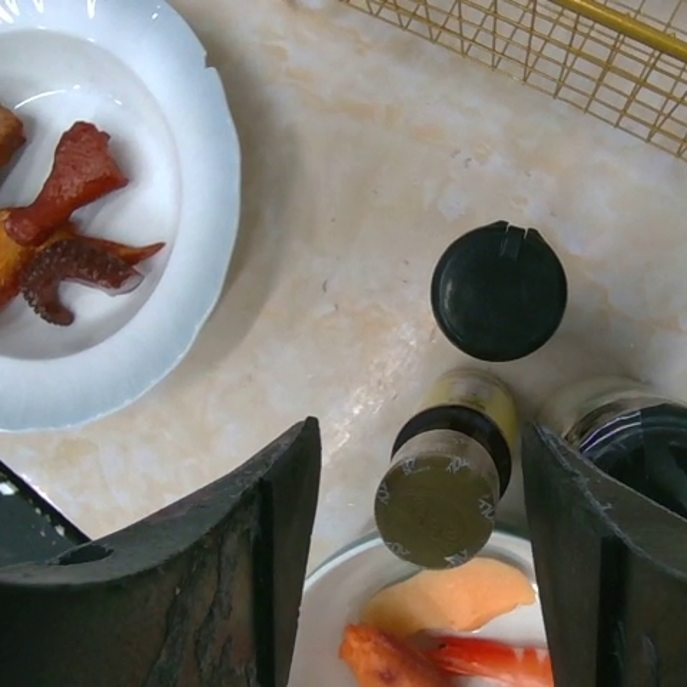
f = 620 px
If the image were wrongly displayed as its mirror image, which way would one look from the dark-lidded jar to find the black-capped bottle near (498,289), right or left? right
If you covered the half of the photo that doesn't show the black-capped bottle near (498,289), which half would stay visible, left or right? right
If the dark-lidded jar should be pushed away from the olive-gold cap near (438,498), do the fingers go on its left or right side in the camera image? left
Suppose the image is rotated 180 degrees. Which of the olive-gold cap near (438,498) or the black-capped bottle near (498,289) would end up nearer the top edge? the olive-gold cap
